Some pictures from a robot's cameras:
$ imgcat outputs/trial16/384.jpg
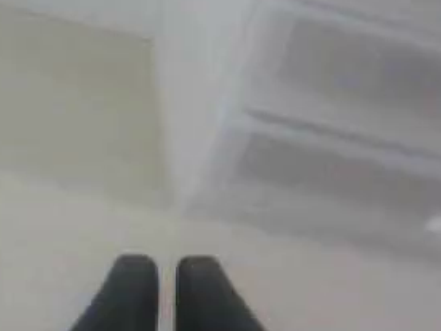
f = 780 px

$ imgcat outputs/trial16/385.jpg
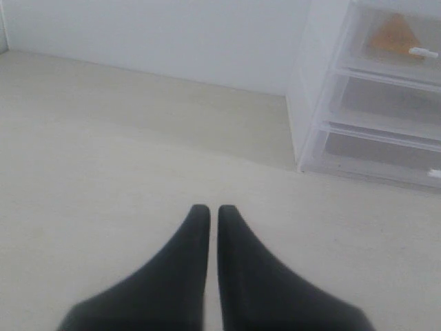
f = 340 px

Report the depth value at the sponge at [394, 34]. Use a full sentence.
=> Measured from the camera, the sponge at [394, 34] is 0.402 m away.
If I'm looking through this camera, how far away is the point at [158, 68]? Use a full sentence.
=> The estimated depth of the point at [158, 68] from the camera is 0.703 m.
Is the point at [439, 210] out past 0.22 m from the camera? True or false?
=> true
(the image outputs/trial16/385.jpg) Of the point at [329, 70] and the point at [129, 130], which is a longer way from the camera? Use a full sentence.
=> Of the two, the point at [329, 70] and the point at [129, 130], the farther is the point at [129, 130].
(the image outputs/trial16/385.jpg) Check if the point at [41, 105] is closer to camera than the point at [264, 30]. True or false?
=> true
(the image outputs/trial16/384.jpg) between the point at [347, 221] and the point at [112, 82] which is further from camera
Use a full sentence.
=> Comparing the point at [347, 221] with the point at [112, 82], the object at greater depth is the point at [112, 82].
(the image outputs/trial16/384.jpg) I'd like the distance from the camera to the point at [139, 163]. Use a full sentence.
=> The point at [139, 163] is at a depth of 0.536 m.
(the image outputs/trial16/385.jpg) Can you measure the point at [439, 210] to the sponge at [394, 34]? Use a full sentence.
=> The vector from the point at [439, 210] to the sponge at [394, 34] has a length of 0.238 m.
